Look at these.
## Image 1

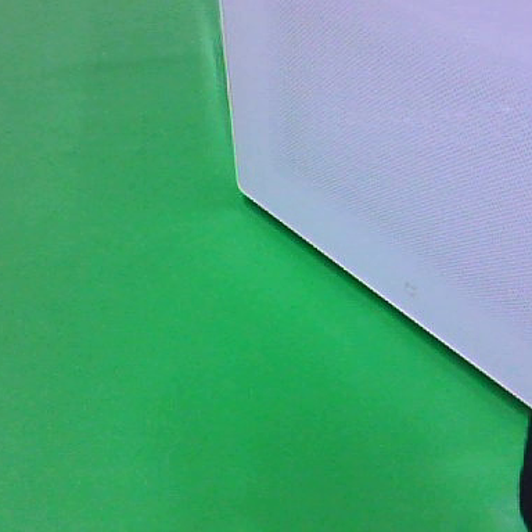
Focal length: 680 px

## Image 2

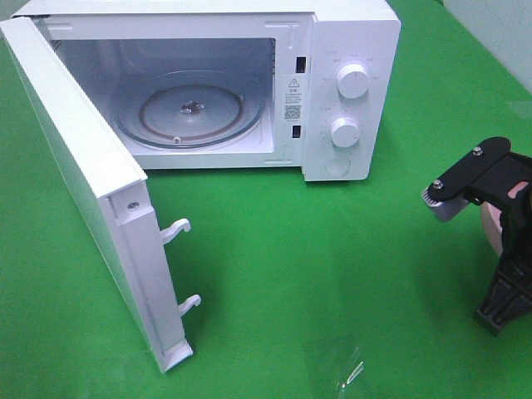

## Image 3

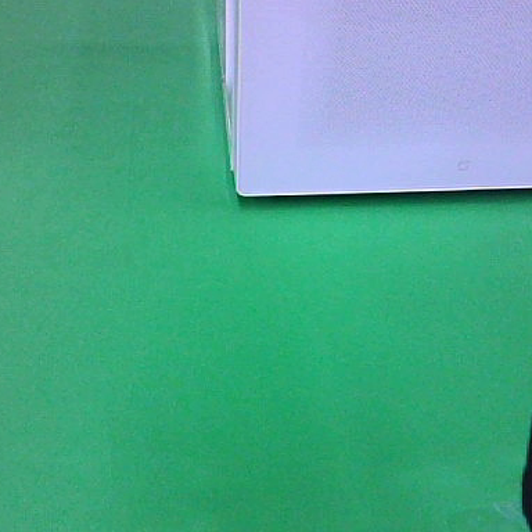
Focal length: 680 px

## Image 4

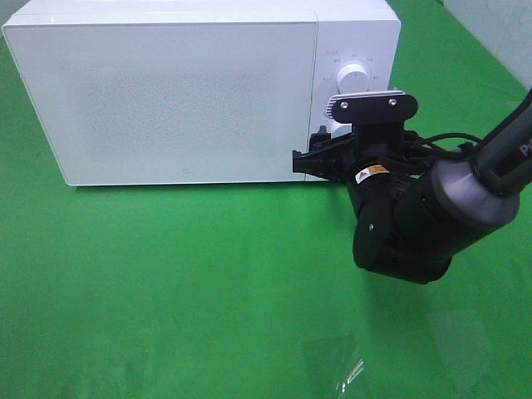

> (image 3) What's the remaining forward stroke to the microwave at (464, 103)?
Close to 396 mm.
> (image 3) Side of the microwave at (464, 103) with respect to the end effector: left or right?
The microwave at (464, 103)? right.
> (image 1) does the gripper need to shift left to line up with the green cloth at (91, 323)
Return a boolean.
True
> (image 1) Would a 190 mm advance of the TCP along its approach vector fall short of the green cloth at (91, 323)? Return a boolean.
True
